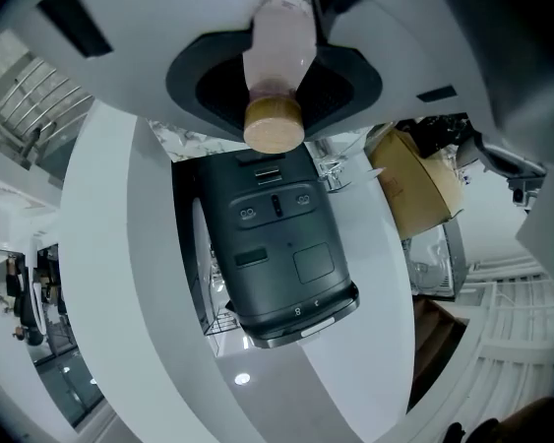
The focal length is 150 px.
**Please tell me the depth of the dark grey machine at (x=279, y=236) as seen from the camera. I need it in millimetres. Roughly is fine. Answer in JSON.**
{"result_mm": 552}

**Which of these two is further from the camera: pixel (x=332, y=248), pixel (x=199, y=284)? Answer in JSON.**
{"result": "pixel (x=199, y=284)"}

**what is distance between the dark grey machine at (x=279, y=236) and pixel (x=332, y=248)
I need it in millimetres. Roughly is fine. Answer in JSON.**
{"result_mm": 227}

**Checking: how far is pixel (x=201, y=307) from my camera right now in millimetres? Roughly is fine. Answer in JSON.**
{"result_mm": 633}

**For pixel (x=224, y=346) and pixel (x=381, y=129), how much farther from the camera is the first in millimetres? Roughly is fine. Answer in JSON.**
{"result_mm": 3770}

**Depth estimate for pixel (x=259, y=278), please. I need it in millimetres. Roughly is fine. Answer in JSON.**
{"result_mm": 519}

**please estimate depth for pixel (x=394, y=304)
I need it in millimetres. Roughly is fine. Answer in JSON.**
{"result_mm": 571}

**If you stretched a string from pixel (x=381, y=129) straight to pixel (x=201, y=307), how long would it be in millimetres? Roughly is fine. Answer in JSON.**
{"result_mm": 1207}

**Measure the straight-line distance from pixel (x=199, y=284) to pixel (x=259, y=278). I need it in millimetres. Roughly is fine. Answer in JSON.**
{"result_mm": 396}

